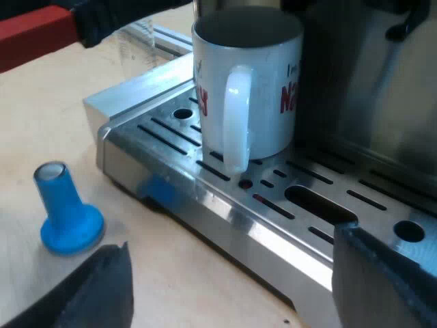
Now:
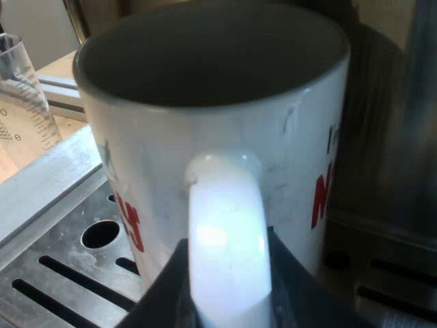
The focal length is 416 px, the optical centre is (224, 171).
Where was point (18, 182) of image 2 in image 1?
[135, 82]
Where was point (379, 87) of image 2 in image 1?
[333, 58]
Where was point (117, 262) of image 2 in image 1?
[190, 126]
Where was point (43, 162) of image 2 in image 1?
[149, 74]
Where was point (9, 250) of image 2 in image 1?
[133, 113]
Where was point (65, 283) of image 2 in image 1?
[164, 130]
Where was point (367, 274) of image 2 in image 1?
[312, 150]
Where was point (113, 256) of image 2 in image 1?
[188, 124]
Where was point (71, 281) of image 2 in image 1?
[167, 130]
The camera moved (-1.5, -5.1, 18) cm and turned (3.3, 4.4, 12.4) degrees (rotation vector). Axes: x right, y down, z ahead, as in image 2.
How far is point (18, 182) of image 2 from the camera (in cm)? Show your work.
Match in image 1: (135, 82)
Lens distortion: small
Corrected for the turn = (135, 82) rotated by (-3.3, -4.4, -12.4) degrees = (87, 130)
Shift in x = 87 - 18 = 69 px
Pixels from centre = 87 - 224 = -137 px
Depth = (focal length · move right - pixels from centre · move ahead) / shift = (416 · (-1.5) - (-137) · 18) / 69 = (-624 - (-2466)) / 69 = 1842 / 69 = 26.7 cm
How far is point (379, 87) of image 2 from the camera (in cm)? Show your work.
Match in image 1: (333, 58)
Lens distortion: small
Corrected for the turn = (333, 58) rotated by (-3.3, -4.4, -12.4) degrees = (275, 68)
Shift in x = 275 - 379 = -104 px
Pixels from centre = 275 - 224 = 51 px
Depth = (focal length · move right - pixels from centre · move ahead) / shift = (416 · (-1.5) - 51 · 18) / (-104) = (-624 - 918) / (-104) = -1542 / (-104) = 14.8 cm
